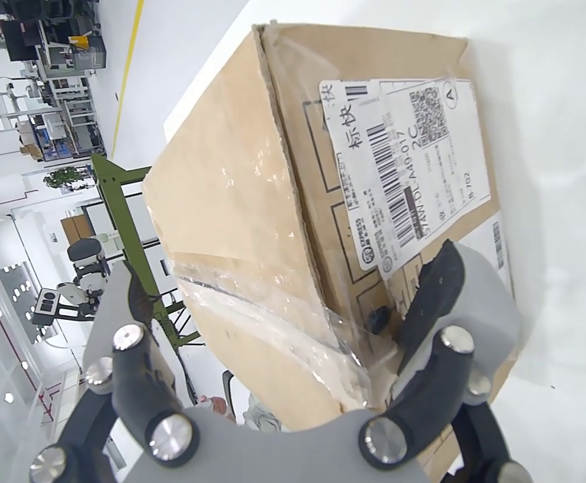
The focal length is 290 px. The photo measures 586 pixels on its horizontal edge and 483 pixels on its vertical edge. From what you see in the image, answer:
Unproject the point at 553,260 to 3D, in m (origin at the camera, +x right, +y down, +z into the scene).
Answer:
(0.171, 0.012, 0.177)

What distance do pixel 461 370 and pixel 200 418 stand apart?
0.198ft

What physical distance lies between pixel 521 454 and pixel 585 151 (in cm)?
26.9

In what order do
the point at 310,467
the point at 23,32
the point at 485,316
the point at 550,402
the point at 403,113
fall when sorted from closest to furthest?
the point at 310,467, the point at 485,316, the point at 403,113, the point at 550,402, the point at 23,32

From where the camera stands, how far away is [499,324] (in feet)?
0.238

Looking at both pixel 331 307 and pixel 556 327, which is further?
pixel 556 327

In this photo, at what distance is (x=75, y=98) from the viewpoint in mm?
4006

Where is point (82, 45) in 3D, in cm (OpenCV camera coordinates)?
(-227.0, -211.8, 283.5)

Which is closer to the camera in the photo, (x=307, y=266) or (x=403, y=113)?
(x=307, y=266)

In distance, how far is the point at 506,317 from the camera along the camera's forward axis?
0.074 metres

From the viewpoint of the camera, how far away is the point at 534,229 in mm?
180

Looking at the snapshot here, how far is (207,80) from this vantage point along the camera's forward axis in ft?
1.497

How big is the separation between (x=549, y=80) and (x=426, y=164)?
97 mm

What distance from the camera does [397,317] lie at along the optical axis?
0.116 m

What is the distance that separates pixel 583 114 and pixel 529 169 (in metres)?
0.040

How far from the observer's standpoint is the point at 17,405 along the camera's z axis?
4.855 meters

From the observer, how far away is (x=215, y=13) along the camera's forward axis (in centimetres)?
135.5
